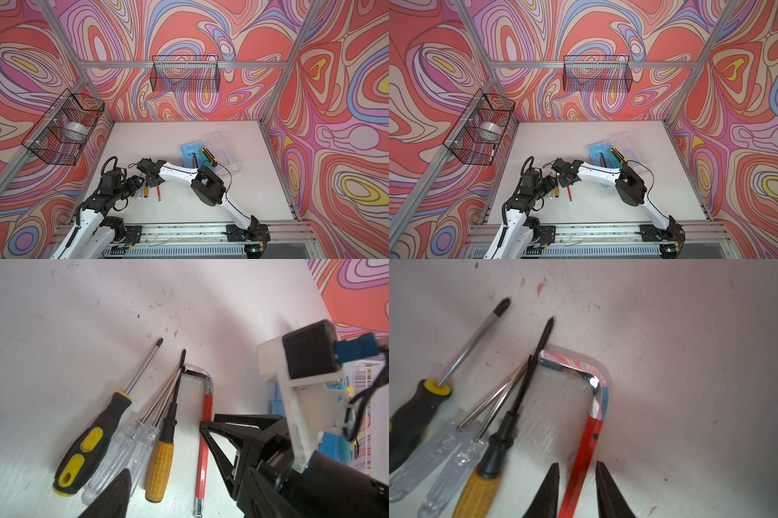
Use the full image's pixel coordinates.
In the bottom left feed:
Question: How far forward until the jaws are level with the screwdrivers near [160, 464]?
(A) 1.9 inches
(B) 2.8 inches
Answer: A

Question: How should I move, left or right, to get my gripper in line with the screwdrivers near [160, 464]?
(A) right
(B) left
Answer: B

